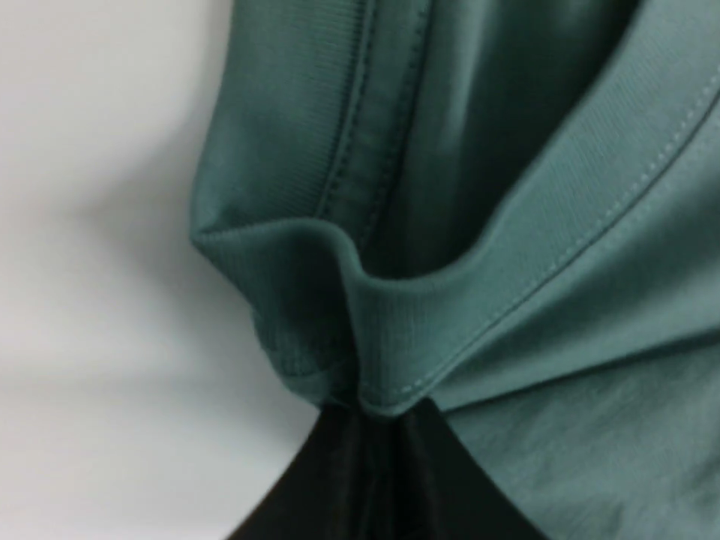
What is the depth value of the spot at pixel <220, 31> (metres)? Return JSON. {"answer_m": 0.102}
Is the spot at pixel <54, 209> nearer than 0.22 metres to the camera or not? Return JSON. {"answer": true}
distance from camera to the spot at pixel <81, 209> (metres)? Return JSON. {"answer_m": 0.106}
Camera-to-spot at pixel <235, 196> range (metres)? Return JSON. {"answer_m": 0.110}
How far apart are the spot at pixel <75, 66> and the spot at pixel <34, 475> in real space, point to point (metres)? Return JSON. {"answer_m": 0.068}
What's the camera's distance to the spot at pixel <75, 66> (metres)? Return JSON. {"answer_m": 0.101}
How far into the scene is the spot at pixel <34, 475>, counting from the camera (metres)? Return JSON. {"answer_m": 0.116}
